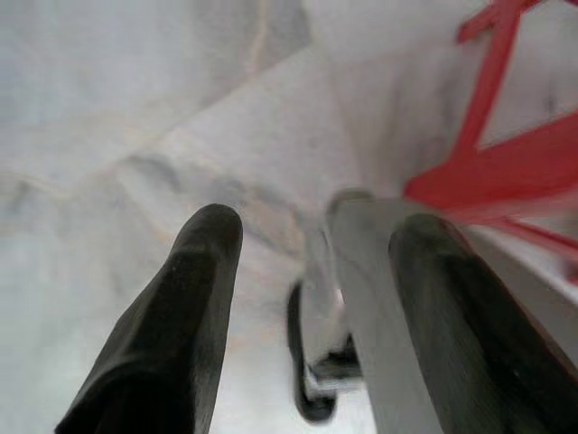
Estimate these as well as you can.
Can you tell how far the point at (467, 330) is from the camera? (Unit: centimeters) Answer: I'd say 6 cm.
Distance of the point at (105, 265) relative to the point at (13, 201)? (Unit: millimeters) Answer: 157 mm or so.
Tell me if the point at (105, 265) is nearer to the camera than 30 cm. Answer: no
